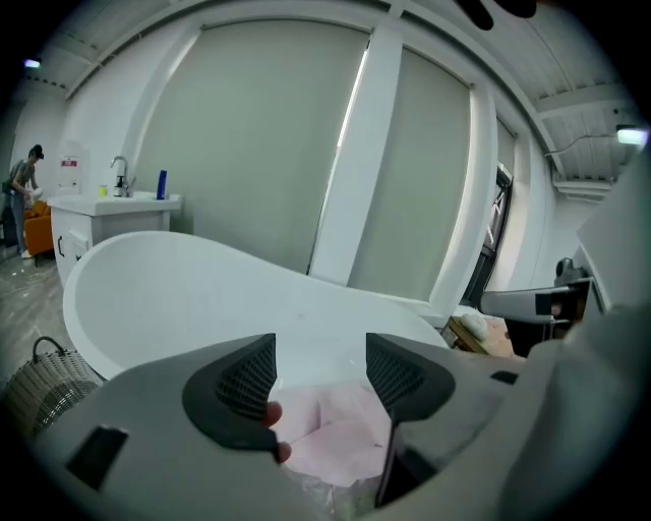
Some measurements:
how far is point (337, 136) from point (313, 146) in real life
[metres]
0.152 m.

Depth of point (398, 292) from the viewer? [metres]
1.076 m.

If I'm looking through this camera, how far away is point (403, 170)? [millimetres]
838 mm.

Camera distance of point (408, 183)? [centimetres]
86.4 cm.

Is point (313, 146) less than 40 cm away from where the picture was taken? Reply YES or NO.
NO.

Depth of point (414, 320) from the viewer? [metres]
0.684 m.

